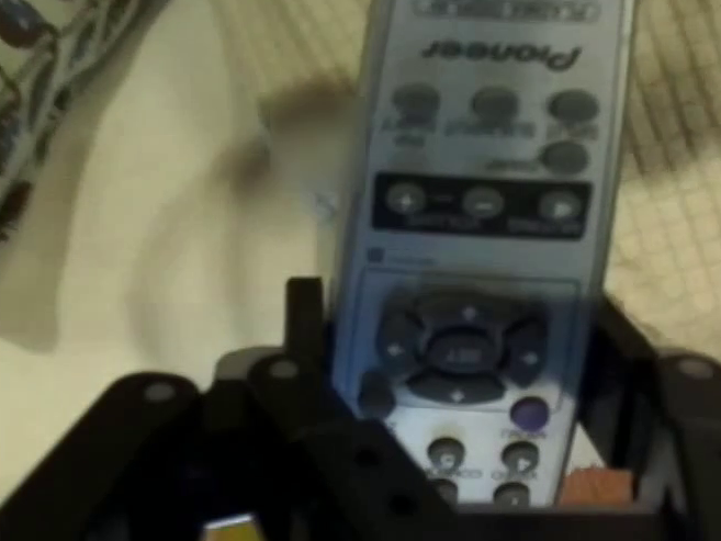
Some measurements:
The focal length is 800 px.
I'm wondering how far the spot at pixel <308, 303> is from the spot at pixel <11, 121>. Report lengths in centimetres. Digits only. 9.8
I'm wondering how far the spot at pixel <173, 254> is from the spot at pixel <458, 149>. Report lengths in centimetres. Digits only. 11.3
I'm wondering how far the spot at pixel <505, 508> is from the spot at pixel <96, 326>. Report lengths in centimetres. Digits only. 16.2
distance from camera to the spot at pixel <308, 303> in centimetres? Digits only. 15.1
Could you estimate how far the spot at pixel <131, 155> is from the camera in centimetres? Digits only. 22.7
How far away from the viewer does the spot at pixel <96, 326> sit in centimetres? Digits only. 23.2
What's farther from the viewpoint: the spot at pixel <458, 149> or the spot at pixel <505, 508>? spot at pixel <458, 149>
